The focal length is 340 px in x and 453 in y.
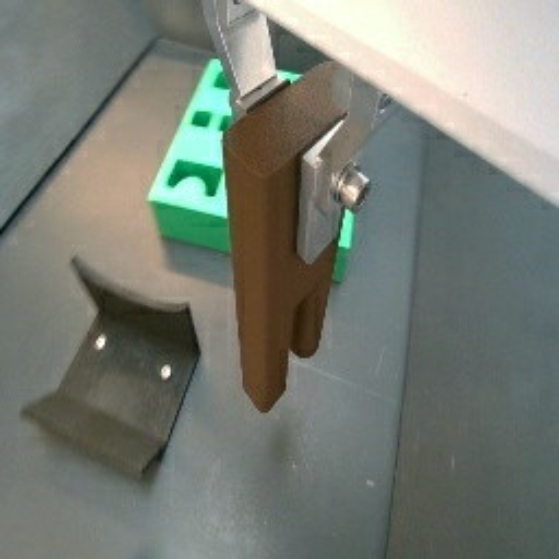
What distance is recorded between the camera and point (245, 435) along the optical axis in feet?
1.065

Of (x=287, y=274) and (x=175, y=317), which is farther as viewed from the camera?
(x=175, y=317)

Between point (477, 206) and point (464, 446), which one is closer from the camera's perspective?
point (464, 446)

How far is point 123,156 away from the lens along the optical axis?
488 millimetres

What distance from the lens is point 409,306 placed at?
1.282ft

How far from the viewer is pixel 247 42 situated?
12.0cm

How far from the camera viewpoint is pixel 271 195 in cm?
11.7

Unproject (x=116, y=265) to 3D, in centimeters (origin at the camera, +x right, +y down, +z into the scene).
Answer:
(-18.7, -1.3, 40.6)

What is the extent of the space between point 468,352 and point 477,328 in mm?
20

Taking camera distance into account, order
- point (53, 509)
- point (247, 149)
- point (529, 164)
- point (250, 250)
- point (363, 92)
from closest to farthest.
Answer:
1. point (529, 164)
2. point (363, 92)
3. point (247, 149)
4. point (250, 250)
5. point (53, 509)

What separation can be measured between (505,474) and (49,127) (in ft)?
1.955

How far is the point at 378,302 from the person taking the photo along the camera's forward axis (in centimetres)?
39.3

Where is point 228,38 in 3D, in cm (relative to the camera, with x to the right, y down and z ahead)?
(-1.5, -6.1, 11.5)

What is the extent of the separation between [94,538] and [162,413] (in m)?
0.090

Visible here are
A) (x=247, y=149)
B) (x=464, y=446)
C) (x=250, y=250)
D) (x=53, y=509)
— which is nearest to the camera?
(x=247, y=149)

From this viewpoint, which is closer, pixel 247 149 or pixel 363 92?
pixel 363 92

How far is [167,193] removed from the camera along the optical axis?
39.0cm

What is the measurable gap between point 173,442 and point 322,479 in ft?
0.462

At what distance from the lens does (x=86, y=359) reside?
0.346 m

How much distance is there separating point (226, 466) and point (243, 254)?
8.66 inches

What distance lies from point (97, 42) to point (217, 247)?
360 millimetres

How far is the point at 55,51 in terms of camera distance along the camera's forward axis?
1.630ft

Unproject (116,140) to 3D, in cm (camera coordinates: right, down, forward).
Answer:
(-23.2, -15.5, 50.3)
